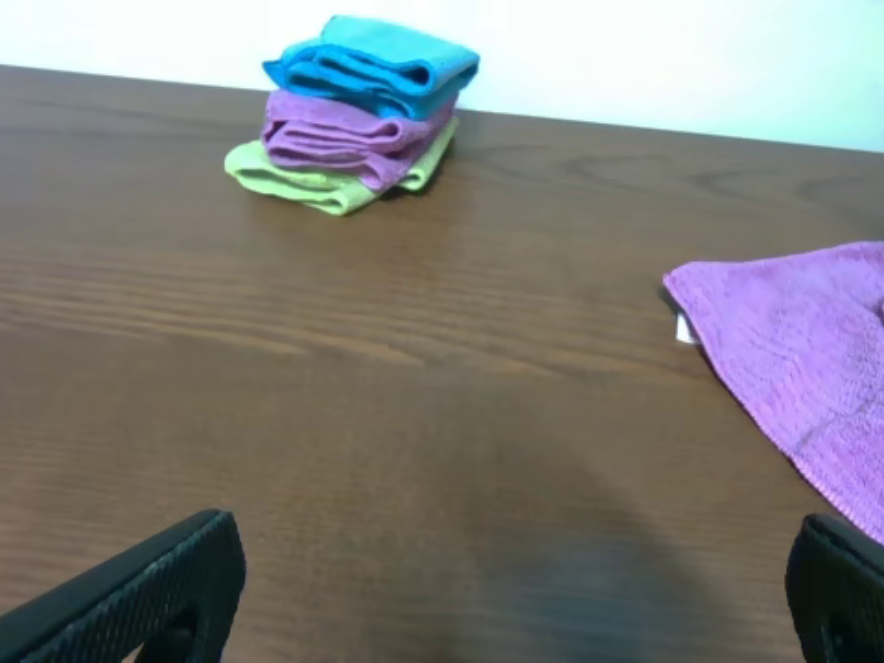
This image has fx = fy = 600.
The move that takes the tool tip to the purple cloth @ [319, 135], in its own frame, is 131 mm left, 14 mm up and 356 mm forward.
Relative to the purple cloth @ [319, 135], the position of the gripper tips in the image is lower.
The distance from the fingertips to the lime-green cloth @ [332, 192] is 372 mm.
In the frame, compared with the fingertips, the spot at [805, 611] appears lower.
